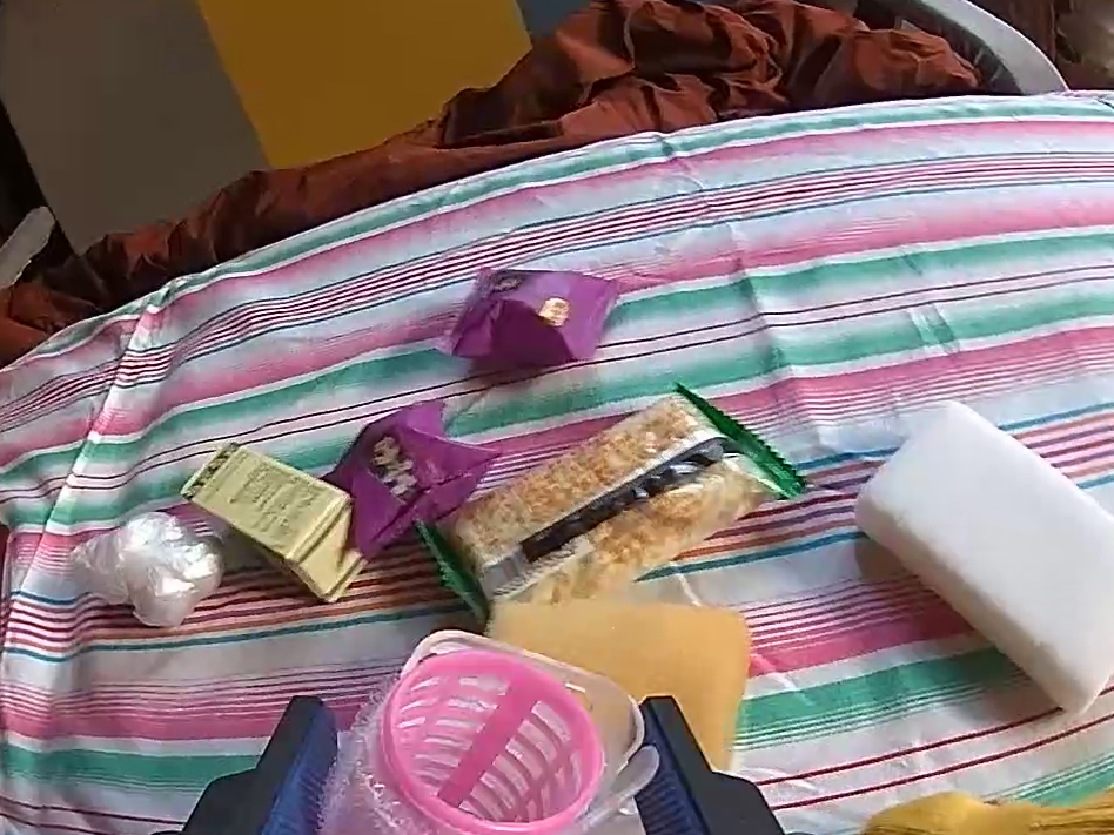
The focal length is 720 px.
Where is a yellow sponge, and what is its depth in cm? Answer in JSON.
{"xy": [650, 652], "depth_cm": 17.3}
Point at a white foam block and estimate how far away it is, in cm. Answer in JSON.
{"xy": [1014, 546], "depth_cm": 16.5}
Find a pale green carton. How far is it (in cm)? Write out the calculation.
Position in the image: (274, 517)
Edges: (257, 549), (313, 476)
Size in pixels = √((313 − 257)² + (549 − 476)²) = 92 px
Physical size ≈ 3.2 cm
Distance = focal length × physical size / size in pixels = 720 × 3.2 / 92 = 25.0 cm
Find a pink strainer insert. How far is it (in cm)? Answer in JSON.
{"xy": [485, 781], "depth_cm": 11.6}
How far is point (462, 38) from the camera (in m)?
0.741
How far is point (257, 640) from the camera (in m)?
0.253
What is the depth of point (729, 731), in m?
0.157
